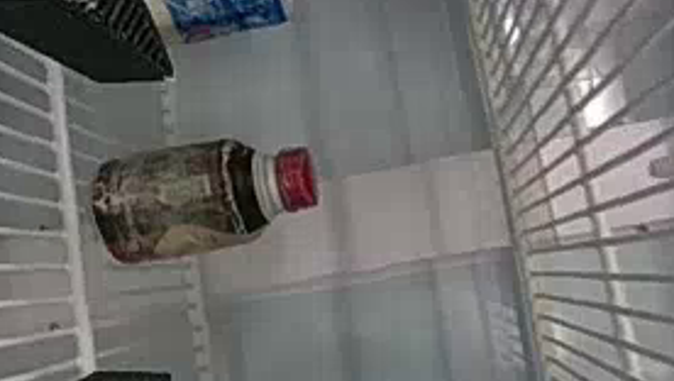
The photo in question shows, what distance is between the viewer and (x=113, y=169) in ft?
1.054

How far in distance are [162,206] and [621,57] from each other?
15.52 inches

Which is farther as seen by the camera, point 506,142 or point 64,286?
point 506,142

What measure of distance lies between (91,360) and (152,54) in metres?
0.199

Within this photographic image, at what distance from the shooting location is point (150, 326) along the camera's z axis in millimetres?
374

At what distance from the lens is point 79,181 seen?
0.311 m

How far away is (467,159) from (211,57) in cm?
25.5

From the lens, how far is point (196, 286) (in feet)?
1.491

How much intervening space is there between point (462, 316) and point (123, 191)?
0.945 ft

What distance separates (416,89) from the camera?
47.9 centimetres

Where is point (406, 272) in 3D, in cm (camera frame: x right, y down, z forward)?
(6.1, 7.1, 45.6)

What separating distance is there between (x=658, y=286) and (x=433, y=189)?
204mm

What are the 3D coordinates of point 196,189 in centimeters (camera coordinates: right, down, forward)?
(-7.9, 0.0, 30.6)

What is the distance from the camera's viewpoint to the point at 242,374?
0.462 m

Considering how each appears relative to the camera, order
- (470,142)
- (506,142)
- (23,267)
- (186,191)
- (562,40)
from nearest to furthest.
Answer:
(23,267) < (562,40) < (186,191) < (506,142) < (470,142)

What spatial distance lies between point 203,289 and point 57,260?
184 millimetres

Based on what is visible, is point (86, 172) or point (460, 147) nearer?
point (86, 172)

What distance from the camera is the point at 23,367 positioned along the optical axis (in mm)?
253

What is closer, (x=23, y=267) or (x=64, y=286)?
(x=23, y=267)

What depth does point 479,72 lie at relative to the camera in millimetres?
467

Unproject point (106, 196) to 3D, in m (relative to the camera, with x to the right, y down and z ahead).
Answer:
(-0.132, 0.004, 0.312)

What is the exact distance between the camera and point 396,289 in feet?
1.504

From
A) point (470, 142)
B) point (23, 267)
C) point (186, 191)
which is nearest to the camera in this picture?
point (23, 267)
